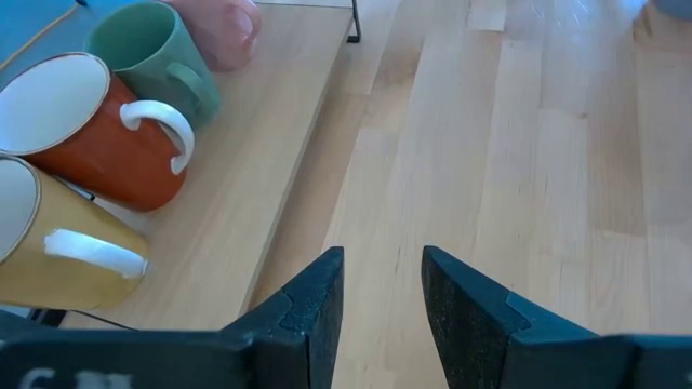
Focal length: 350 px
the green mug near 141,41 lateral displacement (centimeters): left: 21.2
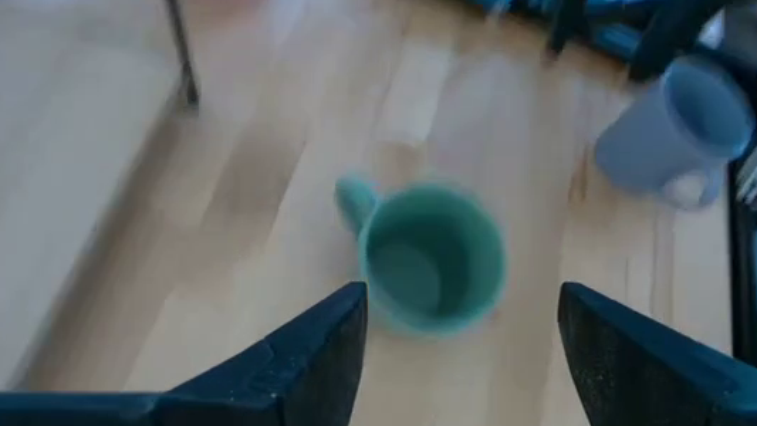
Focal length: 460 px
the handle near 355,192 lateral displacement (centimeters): left: 4.9
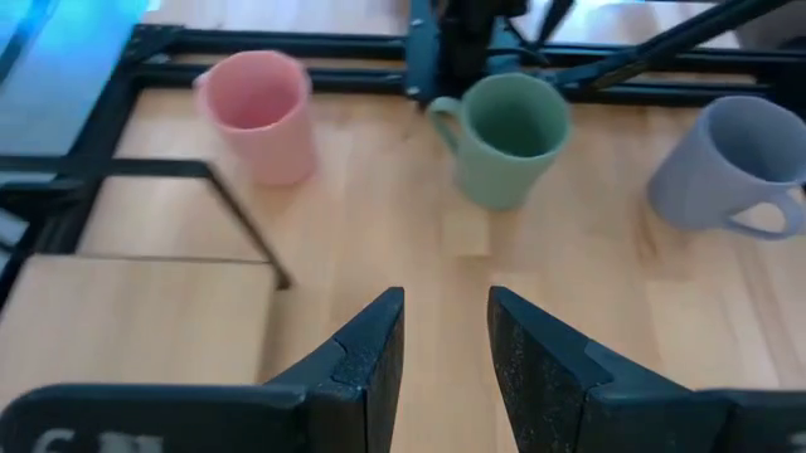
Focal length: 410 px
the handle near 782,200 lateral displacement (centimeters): right: 28.5
